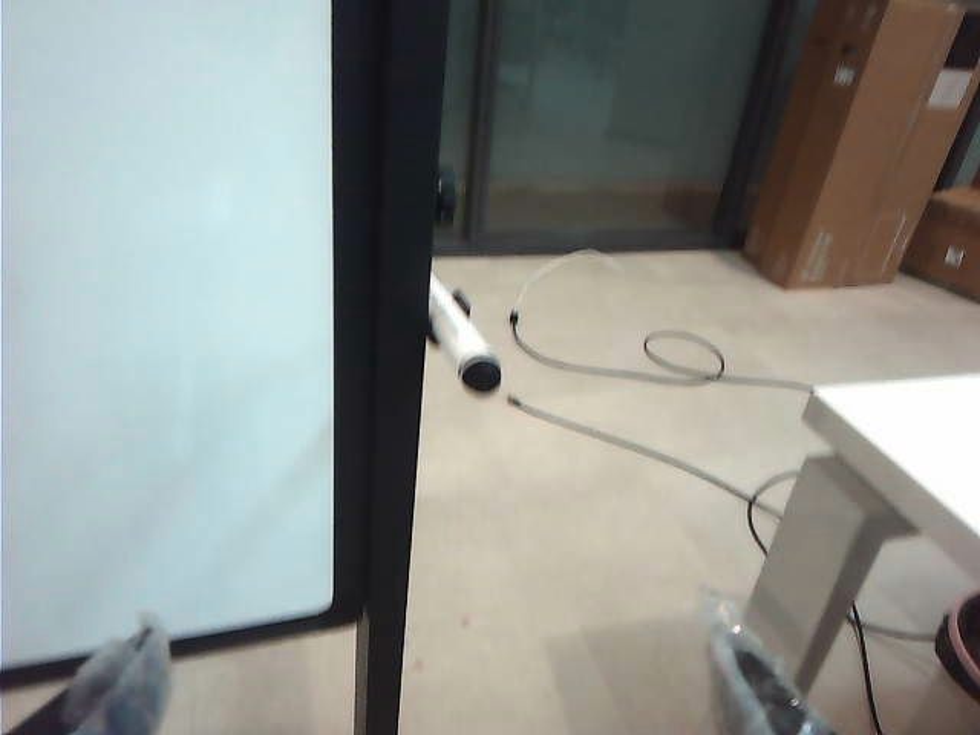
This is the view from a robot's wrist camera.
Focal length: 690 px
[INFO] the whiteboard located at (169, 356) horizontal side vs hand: left
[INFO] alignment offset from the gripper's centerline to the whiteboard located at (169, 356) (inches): left by 4.8 and down by 2.2
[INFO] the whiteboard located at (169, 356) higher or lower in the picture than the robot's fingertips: higher
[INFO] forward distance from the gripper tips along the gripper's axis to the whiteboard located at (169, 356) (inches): 6.6
